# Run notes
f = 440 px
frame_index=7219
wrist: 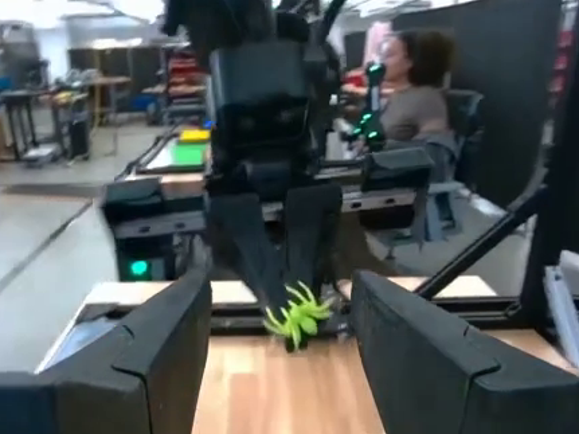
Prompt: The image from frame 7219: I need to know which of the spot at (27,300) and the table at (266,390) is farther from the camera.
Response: The spot at (27,300).

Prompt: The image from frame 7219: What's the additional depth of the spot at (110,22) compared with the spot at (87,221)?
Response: Approximately 1.50 m.

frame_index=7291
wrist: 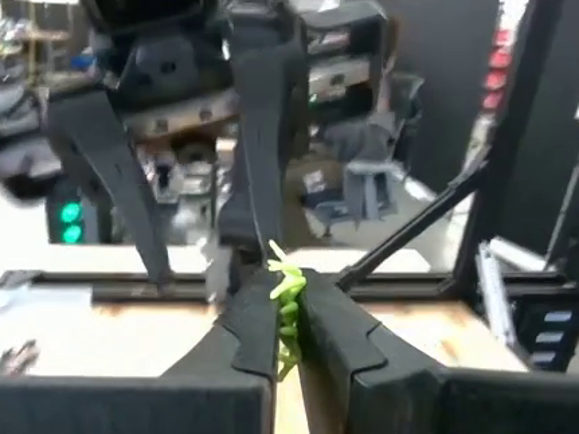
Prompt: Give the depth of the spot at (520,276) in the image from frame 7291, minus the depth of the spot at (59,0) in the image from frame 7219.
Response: -4.13 m.

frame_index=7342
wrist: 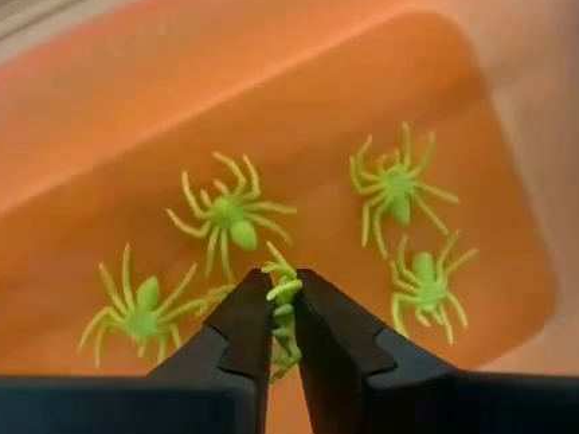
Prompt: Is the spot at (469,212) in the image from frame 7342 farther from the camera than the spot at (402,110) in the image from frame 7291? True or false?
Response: False.

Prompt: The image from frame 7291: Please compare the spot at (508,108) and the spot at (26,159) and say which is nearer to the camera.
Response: The spot at (26,159).

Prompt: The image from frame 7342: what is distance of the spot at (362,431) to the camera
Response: Approximately 0.06 m.

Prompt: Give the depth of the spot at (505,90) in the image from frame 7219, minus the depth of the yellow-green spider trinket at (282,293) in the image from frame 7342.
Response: 3.39 m.

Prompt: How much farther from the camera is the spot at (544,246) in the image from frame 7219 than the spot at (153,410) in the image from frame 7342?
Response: 0.65 m.

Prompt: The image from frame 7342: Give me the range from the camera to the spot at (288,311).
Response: Approximately 0.10 m.

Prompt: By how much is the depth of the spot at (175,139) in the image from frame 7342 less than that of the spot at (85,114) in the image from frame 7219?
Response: 5.29 m.

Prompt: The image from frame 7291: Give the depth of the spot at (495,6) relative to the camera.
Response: Approximately 3.19 m.

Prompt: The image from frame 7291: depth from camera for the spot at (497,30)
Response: Approximately 3.19 m.

